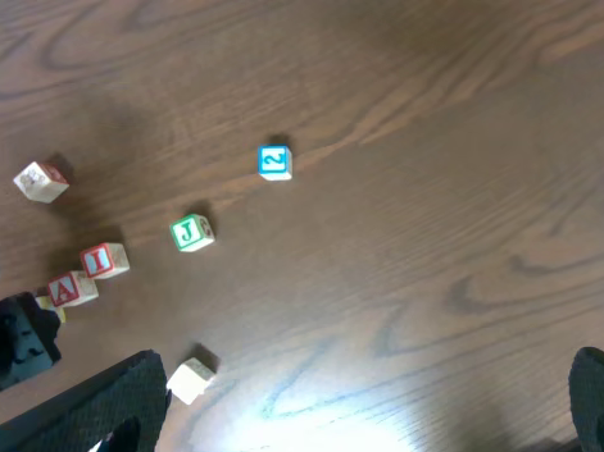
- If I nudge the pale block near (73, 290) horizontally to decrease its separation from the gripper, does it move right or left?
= right
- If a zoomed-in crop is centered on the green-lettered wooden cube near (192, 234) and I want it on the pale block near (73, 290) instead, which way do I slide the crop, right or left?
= left
